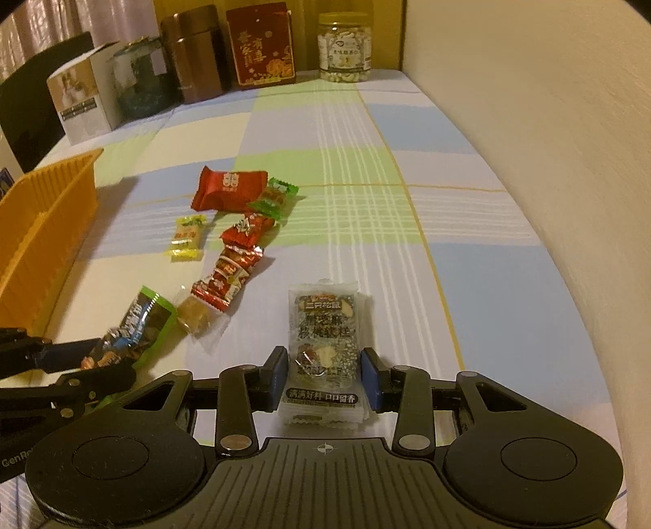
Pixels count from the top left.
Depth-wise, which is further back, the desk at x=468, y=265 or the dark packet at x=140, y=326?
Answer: desk
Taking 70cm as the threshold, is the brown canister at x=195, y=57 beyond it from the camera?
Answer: No.
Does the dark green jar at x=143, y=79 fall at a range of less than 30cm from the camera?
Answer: No.
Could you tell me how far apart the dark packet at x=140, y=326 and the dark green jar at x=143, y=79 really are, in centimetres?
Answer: 51.8
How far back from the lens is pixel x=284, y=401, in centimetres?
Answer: 13.4
